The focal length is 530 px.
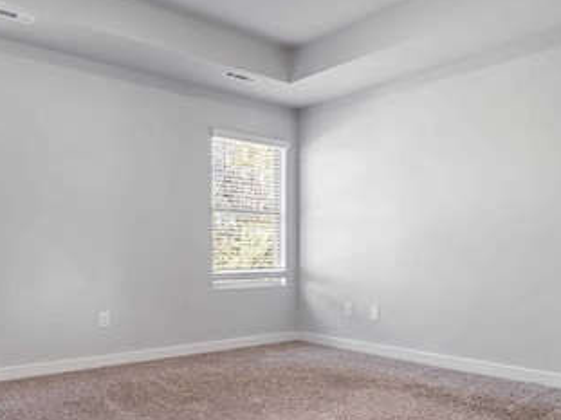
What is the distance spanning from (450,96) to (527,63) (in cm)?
62

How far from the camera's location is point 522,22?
3.47 metres

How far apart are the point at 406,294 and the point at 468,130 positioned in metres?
1.41

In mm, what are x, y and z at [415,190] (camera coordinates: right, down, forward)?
(1135, -150, 4396)

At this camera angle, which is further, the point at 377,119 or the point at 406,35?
the point at 377,119

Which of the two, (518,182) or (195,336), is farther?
(195,336)

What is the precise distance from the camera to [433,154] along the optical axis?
4289mm

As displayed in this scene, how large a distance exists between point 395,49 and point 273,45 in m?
1.13

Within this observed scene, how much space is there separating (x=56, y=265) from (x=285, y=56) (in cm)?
253

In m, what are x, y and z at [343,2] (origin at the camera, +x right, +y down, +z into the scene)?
(0.44, -1.41, 3.78)

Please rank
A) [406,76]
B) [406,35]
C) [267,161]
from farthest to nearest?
[267,161] > [406,76] > [406,35]

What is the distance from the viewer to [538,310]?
11.6ft

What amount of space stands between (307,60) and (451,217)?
1.76m

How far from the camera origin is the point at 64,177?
404 cm

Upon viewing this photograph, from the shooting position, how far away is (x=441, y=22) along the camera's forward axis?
353 centimetres

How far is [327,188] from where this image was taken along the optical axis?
5181 mm

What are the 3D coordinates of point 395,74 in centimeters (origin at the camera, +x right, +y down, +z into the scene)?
(96, -110, 446)

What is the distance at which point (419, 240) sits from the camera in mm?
4333

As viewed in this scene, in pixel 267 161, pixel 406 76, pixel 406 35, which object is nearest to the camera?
pixel 406 35

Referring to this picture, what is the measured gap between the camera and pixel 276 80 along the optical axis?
4.59 m

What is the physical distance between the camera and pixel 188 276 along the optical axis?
466 cm

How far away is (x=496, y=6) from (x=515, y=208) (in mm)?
1357

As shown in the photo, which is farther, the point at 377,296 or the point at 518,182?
the point at 377,296
